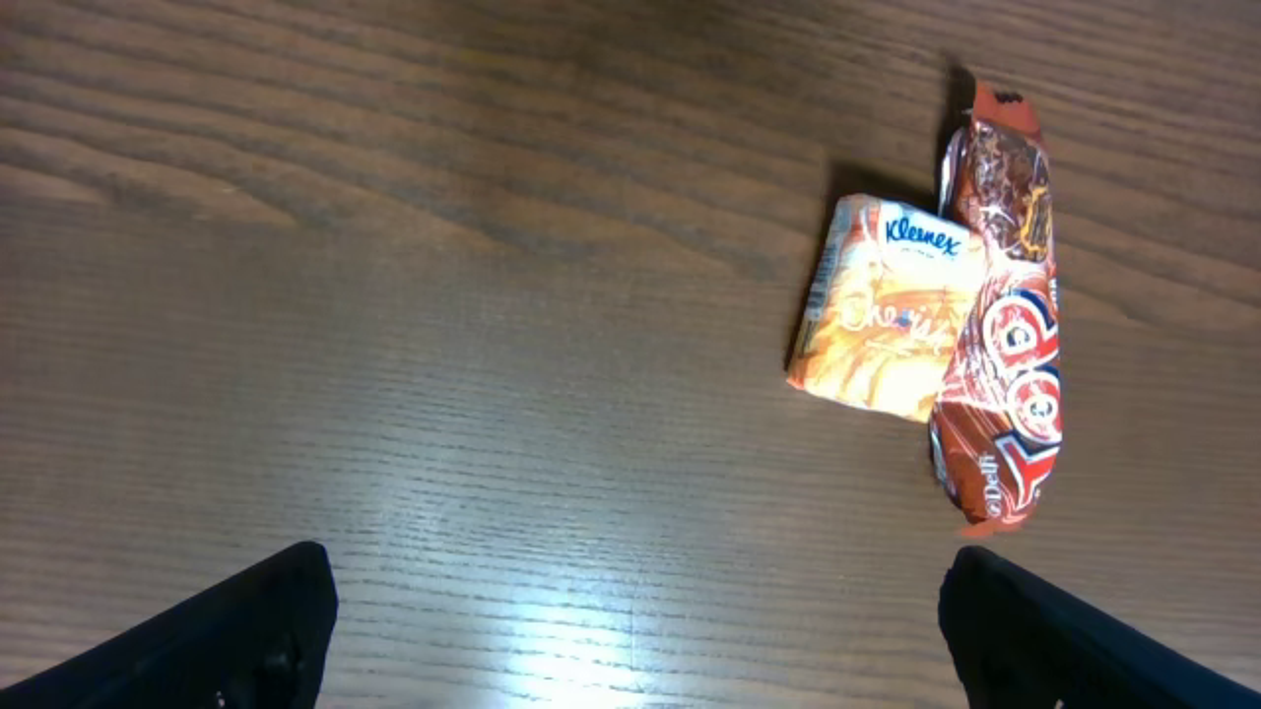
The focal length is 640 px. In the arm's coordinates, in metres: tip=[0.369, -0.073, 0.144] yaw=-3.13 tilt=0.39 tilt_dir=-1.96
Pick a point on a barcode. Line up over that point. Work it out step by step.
Barcode: pixel (816, 302)
Going straight down, the gripper lands at: (569, 402)
Offset right in the picture ≈ 0.090 m
Offset up in the picture ≈ 0.040 m
Picture right, in the arm's axes = (cos(yaw), sin(yaw)) = (cos(-3.13), sin(-3.13)) = (-1.000, -0.012)
Picture up, in the arm's axes = (-sin(yaw), cos(yaw)) = (0.012, -1.000)
Move = offset right · picture right + offset up · picture up = 0.090 · (-1.000, -0.012) + 0.040 · (0.012, -1.000) = (-0.090, -0.041) m
New position = tip + move = (0.369, -0.073) + (-0.090, -0.041) = (0.279, -0.114) m
Distance to move = √((-0.090)² + (-0.041)²) = 0.099 m
Already lined up (within 0.02 m)? 0.099 ≥ 0.02, so no
